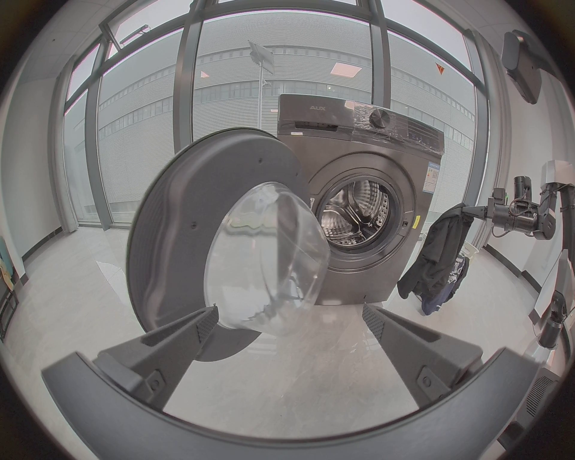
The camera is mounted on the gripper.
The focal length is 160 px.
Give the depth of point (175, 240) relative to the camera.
Around 5.1in.

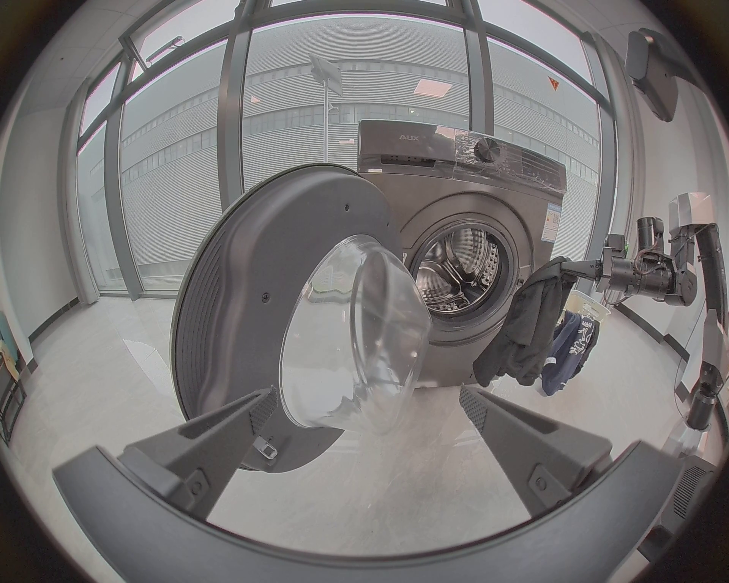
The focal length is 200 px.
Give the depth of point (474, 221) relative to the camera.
Around 17.1in.

